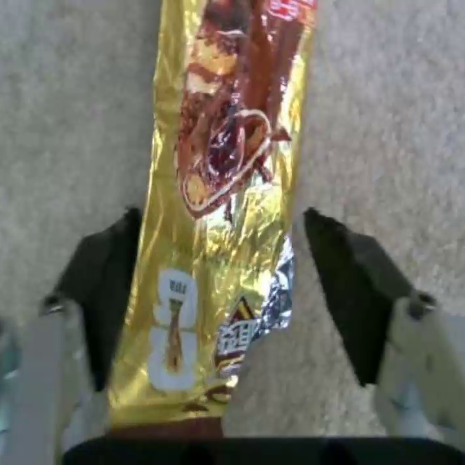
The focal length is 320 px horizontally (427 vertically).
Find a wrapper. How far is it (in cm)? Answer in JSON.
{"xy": [214, 268], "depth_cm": 11.9}
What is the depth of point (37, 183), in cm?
12.9
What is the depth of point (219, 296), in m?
0.12
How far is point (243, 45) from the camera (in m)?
0.13
